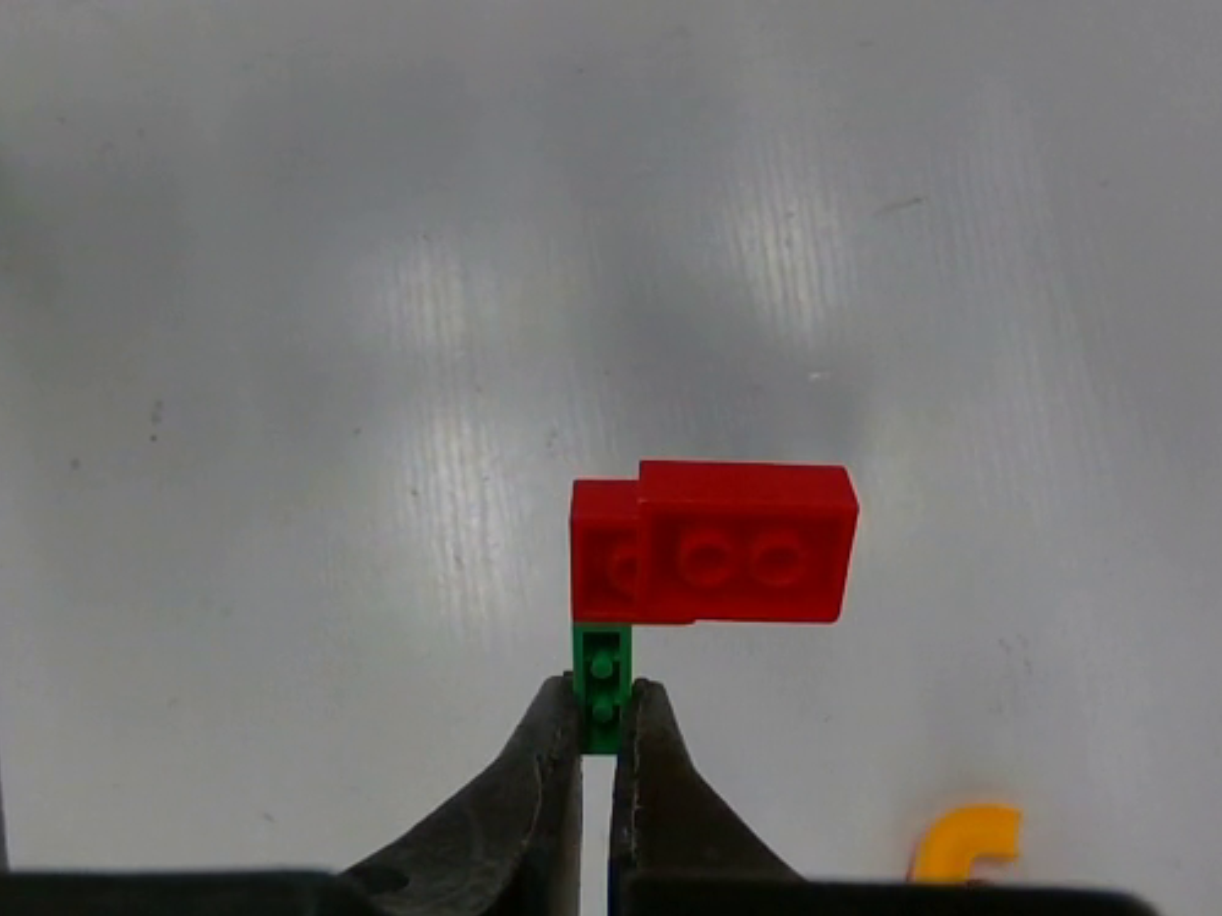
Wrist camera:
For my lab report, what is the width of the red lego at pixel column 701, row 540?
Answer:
Around 0.7 inches
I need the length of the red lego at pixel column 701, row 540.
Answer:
Around 1.3 inches
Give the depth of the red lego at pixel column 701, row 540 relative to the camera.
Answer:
Around 4.1 inches
